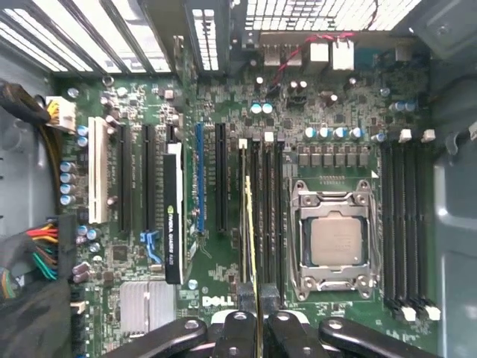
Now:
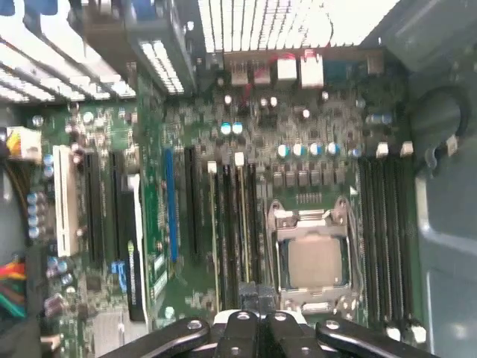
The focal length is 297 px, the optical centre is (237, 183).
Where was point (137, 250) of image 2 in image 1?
[176, 213]
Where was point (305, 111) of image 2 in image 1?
[332, 95]
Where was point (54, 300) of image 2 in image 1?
[82, 267]
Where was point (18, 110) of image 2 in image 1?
[54, 81]
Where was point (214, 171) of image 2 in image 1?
[245, 147]
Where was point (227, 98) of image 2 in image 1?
[259, 78]
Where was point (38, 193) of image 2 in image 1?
[70, 163]
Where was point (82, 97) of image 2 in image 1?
[118, 70]
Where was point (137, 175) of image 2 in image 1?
[179, 143]
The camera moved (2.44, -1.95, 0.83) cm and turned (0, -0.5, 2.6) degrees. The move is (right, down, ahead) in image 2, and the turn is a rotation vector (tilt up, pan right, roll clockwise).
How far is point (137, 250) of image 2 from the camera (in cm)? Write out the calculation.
In image 1: (176, 213)
Lens distortion: small
Without the rotation = (176, 213) rotated by (0, 0.5, -2.6) degrees = (180, 216)
Shift in x = 180 - 137 = 43 px
Pixels from centre = 180 - 237 = -57 px
Depth = (focal length * move right - pixels from centre * move ahead) / shift = (297 * 2.44 - (-57) * 0.83) / 43 = (724.68 - (-47.31)) / 43 = 771.99 / 43 = 18.0 cm
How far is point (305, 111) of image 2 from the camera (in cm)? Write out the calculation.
In image 1: (332, 95)
Lens distortion: small
Without the rotation = (332, 95) rotated by (0, 0.5, -2.6) degrees = (331, 90)
Shift in x = 331 - 305 = 26 px
Pixels from centre = 331 - 237 = 94 px
Depth = (focal length * move right - pixels from centre * move ahead) / shift = (297 * 2.44 - 94 * 0.83) / 26 = (724.68 - 78.02) / 26 = 646.66 / 26 = 24.9 cm
